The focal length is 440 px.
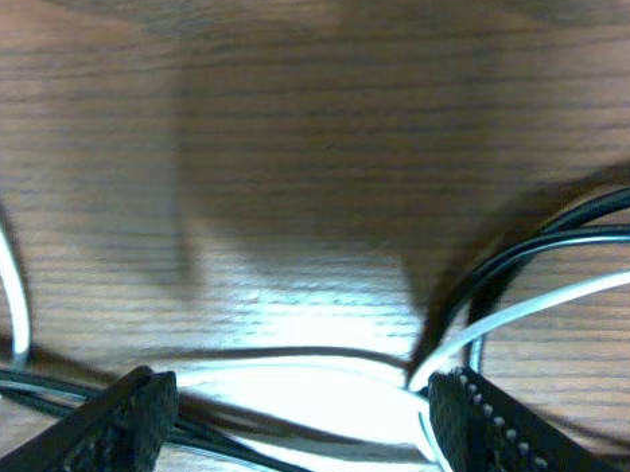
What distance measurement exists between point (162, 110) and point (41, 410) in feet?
0.30

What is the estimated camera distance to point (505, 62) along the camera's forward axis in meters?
0.10

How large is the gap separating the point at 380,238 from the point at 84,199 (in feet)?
0.25

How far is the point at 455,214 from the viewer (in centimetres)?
10.8

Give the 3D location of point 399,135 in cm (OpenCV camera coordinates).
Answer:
(2.0, -2.4, 10.4)

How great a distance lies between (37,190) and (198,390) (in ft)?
0.22

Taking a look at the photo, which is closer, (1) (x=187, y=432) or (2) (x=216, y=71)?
(2) (x=216, y=71)

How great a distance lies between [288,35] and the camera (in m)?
0.10

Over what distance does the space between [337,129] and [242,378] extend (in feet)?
0.23

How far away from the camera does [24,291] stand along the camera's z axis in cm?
11.5

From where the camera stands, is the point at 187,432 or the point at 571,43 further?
the point at 187,432

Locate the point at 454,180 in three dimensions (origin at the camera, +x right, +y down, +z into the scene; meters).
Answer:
(0.033, -0.013, 0.106)

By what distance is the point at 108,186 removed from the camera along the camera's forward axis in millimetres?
108

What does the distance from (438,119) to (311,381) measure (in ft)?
0.25

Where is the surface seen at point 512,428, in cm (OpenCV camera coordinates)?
(3.1, 3.0, 6.8)

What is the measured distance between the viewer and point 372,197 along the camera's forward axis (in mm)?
107

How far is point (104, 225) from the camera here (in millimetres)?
110

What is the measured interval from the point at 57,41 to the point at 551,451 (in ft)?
0.41

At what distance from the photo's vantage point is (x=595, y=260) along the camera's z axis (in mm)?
110

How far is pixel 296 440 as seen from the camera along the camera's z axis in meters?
0.12
